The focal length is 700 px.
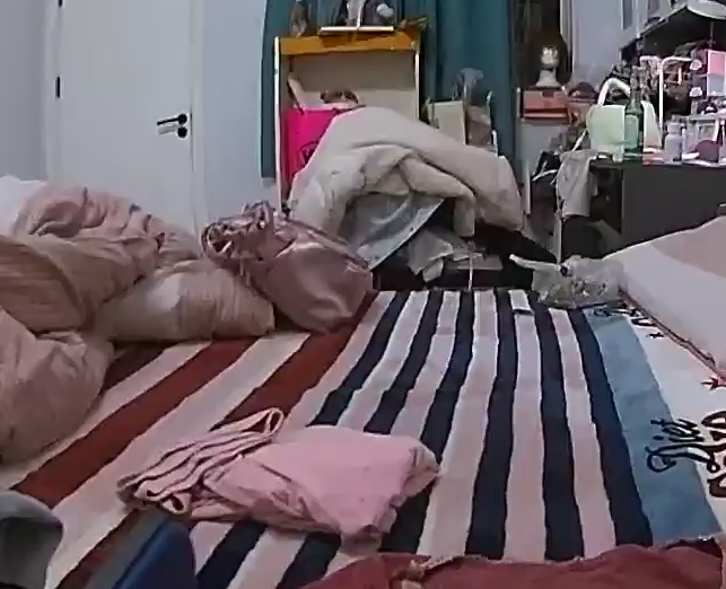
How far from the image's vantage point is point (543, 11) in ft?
9.826

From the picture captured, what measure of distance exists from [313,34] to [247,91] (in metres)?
0.496

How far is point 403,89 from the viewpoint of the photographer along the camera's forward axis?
116.01 inches

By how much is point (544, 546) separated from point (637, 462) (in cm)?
19.4

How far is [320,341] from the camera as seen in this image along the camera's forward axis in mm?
1162

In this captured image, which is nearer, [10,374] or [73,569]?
[73,569]

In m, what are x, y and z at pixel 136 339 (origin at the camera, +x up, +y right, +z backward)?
(-0.071, -0.384, -1.120)

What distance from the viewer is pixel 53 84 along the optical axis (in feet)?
10.930

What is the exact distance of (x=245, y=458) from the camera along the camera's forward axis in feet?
2.120

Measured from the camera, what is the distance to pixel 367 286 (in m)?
1.286

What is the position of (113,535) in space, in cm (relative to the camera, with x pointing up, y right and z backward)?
(-21.0, -23.1, -56.9)

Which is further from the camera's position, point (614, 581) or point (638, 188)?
point (638, 188)

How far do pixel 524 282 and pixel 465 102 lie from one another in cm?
150.4

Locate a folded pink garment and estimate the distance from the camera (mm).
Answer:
(322, 478), 599 mm

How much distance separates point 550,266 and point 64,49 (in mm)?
3031

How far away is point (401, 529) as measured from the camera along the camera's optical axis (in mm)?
583

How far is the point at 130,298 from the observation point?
109.8 cm

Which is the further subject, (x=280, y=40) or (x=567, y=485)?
(x=280, y=40)
